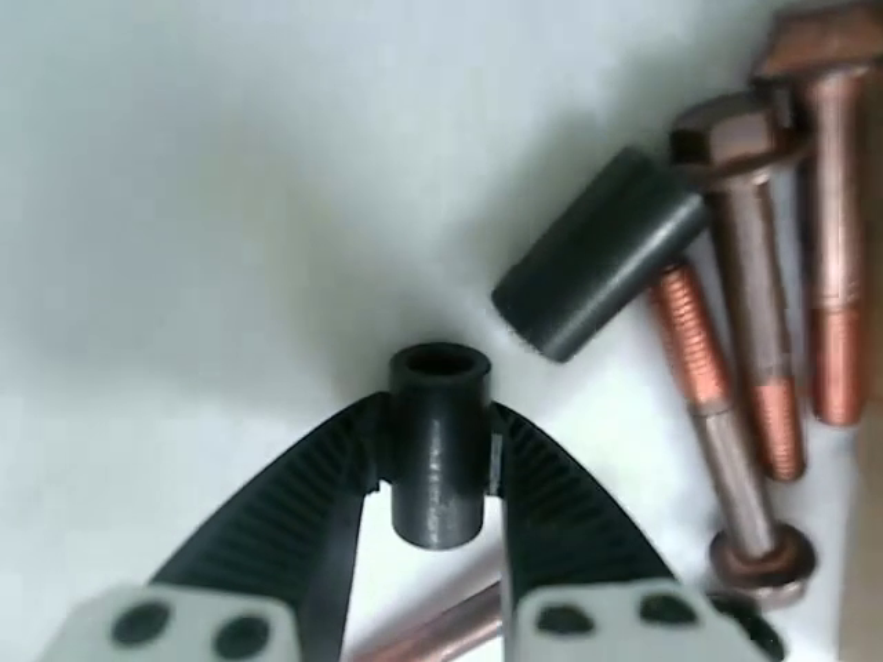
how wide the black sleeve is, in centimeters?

About 2.0 centimetres.

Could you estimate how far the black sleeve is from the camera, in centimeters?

About 11.5 centimetres.

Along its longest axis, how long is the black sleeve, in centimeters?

About 3.9 centimetres.

